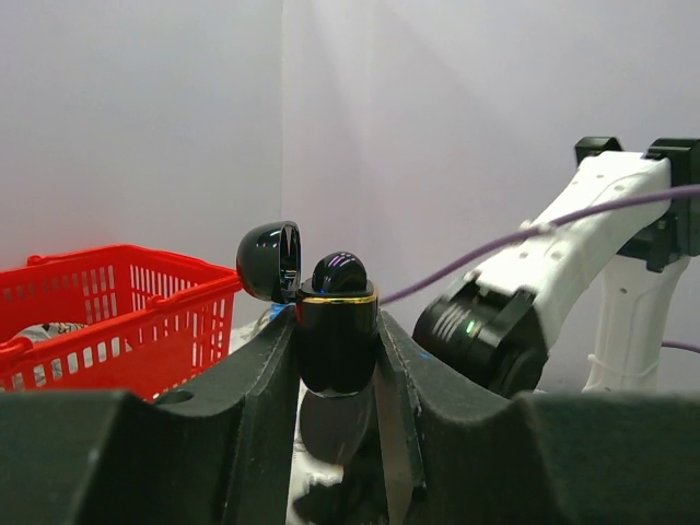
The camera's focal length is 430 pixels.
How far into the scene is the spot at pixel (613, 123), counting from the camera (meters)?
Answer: 0.676 meters
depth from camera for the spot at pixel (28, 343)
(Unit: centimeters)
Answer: 39.3 centimeters
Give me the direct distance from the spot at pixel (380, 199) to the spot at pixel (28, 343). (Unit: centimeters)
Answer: 70.4 centimeters
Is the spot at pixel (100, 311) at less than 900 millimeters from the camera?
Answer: yes
